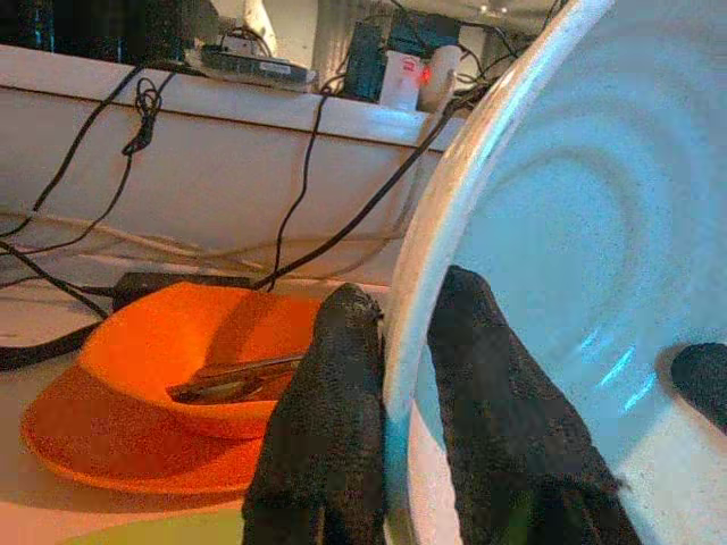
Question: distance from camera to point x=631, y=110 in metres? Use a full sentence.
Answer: Point x=631, y=110 is at a depth of 0.113 metres.

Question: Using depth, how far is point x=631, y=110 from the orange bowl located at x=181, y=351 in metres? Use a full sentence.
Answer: Point x=631, y=110 and the orange bowl located at x=181, y=351 are 0.328 metres apart.

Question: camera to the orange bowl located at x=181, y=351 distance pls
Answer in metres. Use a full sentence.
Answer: The z-distance from the camera to the orange bowl located at x=181, y=351 is 0.348 metres.

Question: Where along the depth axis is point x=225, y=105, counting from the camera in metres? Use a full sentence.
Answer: From where the picture was taken, point x=225, y=105 is about 0.437 metres away.

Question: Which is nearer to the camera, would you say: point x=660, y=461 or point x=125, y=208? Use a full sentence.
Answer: Of point x=660, y=461 and point x=125, y=208, the shallower in depth is point x=660, y=461.

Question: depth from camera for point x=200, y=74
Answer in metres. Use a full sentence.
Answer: The distance from the camera to point x=200, y=74 comes out to 0.425 metres.

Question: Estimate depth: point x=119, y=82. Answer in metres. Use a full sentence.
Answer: The camera sees point x=119, y=82 at a depth of 0.423 metres.

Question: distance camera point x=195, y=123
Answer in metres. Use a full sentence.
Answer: Point x=195, y=123 has a depth from the camera of 0.447 metres.

